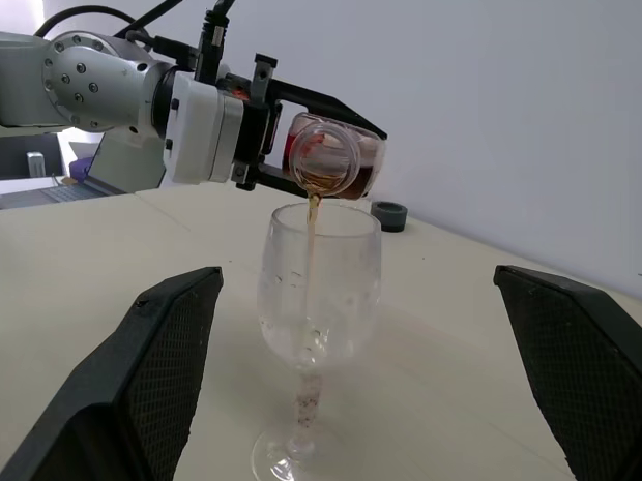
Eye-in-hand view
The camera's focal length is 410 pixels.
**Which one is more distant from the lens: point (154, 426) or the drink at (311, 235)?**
The drink at (311, 235)

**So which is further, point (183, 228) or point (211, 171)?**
Point (183, 228)

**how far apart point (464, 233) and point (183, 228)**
About 47.8 cm

